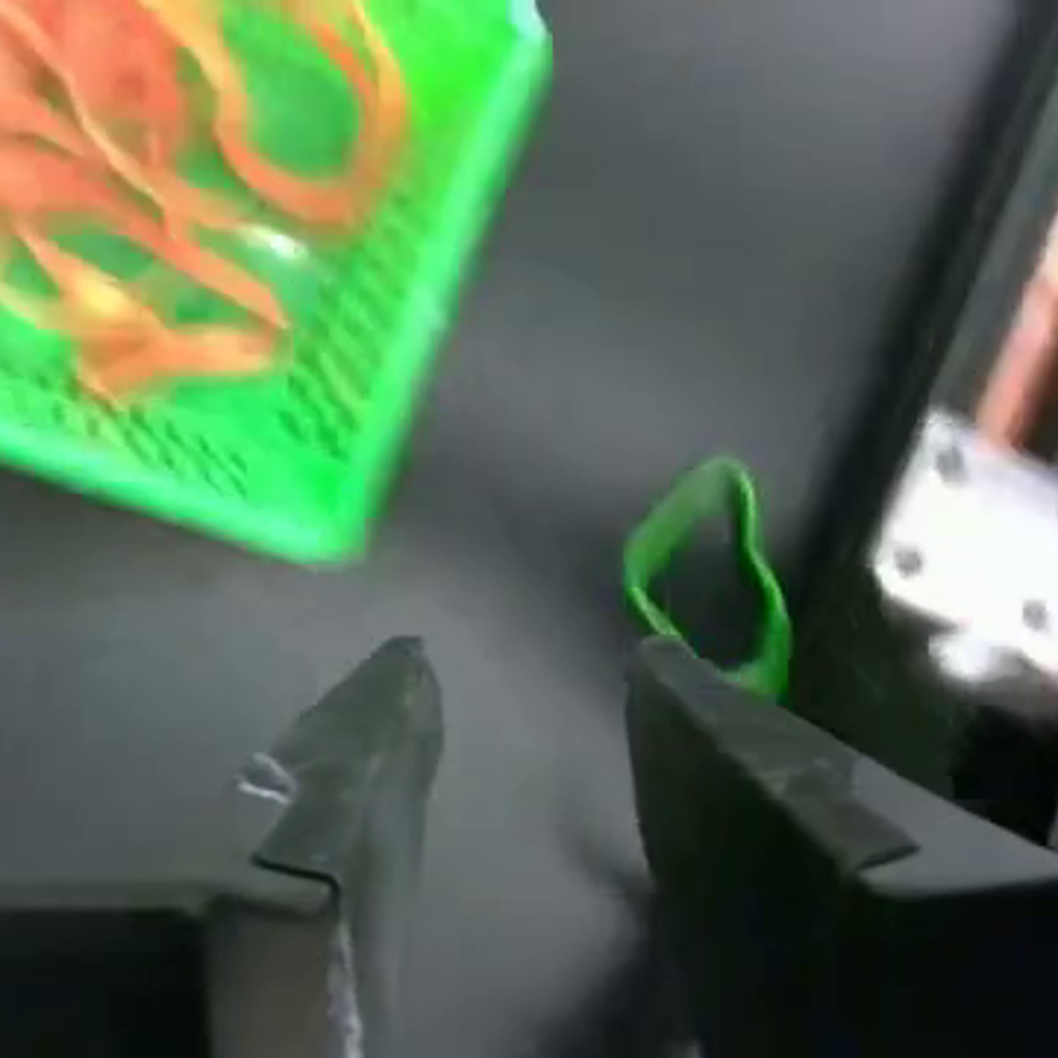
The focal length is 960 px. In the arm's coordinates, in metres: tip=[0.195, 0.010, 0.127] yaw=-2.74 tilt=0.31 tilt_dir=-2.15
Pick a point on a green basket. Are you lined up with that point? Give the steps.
Green basket: at (254, 456)
Spot straight below the gripper: (354, 497)
Error right in the image ≈ -0.026 m
Error up in the image ≈ 0.014 m
Image right, in the arm's axes = (cos(yaw), sin(yaw)) = (cos(-2.74), sin(-2.74)) = (-0.920, -0.391)
Image up, in the arm's axes = (-sin(yaw), cos(yaw)) = (0.391, -0.920)
Move = error right × image right + error up × image up = -0.026 × (-0.920, -0.391) + 0.014 × (0.391, -0.920) = (0.029, -0.003) m
Target = tip + move = (0.195, 0.010) + (0.029, -0.003) = (0.224, 0.007) m
Distance to move = √(0.029² + (-0.003)²) = 0.029 m
Lined up (within 0.02 m)? 0.029 ≥ 0.02, so no
